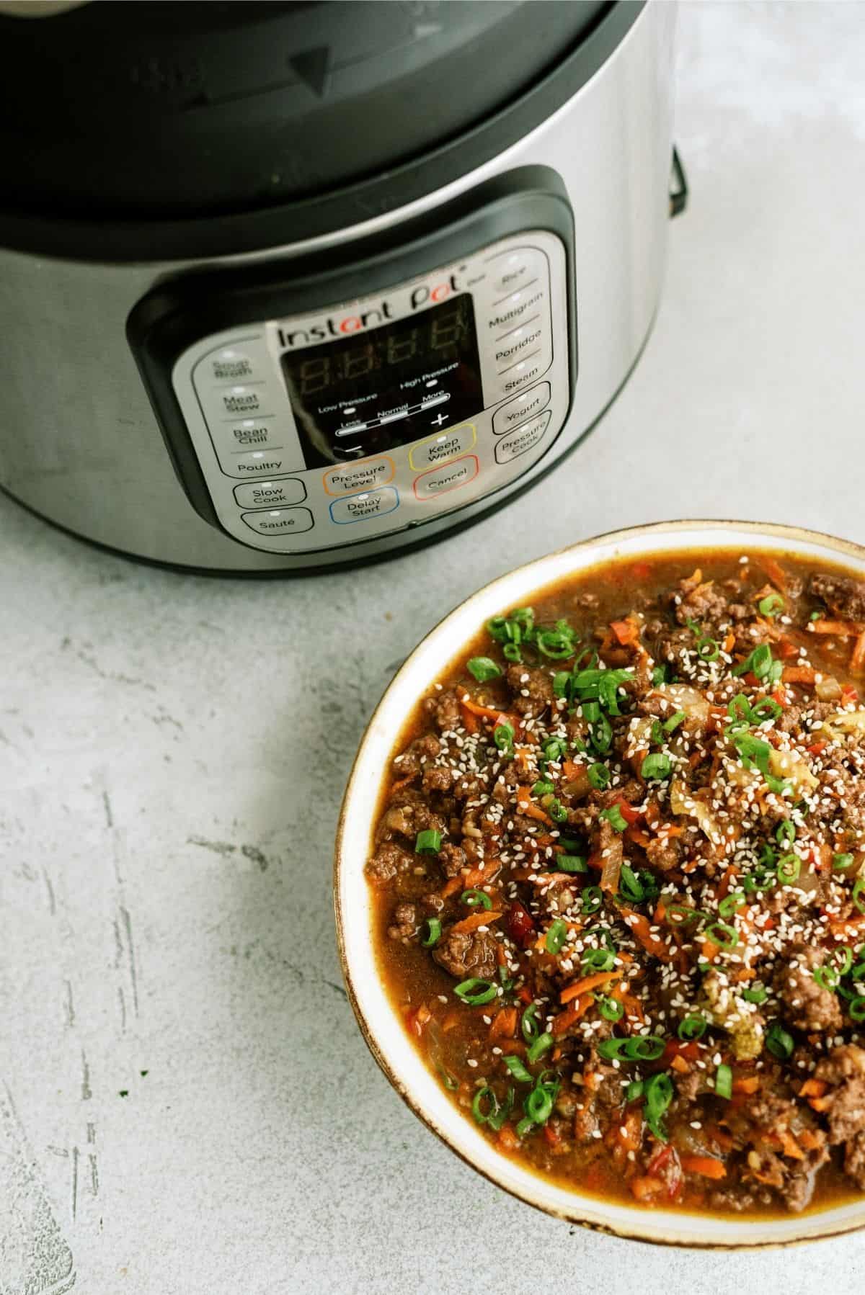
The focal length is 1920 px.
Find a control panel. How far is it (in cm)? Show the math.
Location: (381, 400)
Endpoints: (202, 474), (564, 323)
Apparent size = √((564 − 202)² + (474 − 323)²) = 392 px
Actual size ≈ 12.8 cm
Depth = focal length × actual size / apparent size = 1920 × 12.8 / 392 = 62.7 cm
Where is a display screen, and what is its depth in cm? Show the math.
Location: (387, 384)
Endpoints: (296, 423), (475, 345)
Apparent size = √((475 − 296)² + (423 − 345)²) = 195 px
Actual size ≈ 6.3 cm
Depth = focal length × actual size / apparent size = 1920 × 6.3 / 195 = 62.0 cm
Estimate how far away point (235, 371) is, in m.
0.59
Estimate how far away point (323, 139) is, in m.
0.55
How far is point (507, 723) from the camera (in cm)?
68.8
